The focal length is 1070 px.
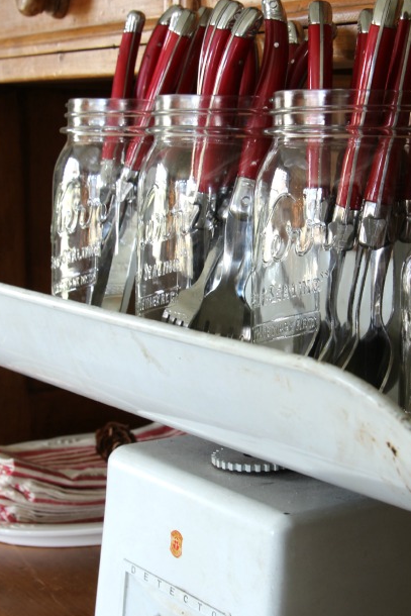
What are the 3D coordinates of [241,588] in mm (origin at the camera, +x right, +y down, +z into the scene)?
(21, 159, 610)

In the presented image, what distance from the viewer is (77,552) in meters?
1.04

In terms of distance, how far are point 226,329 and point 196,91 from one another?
7.5 inches

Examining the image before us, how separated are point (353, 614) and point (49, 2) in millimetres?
647

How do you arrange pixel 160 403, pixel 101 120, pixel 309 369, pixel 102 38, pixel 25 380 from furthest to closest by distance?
pixel 25 380 → pixel 102 38 → pixel 101 120 → pixel 160 403 → pixel 309 369

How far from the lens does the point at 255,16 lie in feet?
2.12

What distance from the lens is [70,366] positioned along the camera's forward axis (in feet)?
2.05

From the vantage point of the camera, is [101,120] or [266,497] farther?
[101,120]

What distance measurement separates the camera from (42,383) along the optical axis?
137 cm

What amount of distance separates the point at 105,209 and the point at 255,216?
19 centimetres

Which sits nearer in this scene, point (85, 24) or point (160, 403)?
point (160, 403)

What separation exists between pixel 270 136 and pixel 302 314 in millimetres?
129

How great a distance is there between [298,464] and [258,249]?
0.53 feet

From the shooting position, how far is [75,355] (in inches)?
24.1

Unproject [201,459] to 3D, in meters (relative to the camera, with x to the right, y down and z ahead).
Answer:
(0.00, 0.10, 0.70)

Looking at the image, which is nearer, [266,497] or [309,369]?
[309,369]

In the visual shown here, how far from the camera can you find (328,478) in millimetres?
494

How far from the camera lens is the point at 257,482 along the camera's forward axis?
25.7 inches

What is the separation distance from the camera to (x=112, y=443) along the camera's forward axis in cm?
116

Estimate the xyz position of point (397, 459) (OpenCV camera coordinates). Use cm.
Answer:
(7, 6, 41)

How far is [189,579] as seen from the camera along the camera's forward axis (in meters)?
0.65

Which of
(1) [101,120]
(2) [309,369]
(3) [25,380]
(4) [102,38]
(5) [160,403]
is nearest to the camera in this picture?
(2) [309,369]

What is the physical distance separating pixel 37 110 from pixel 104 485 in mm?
488
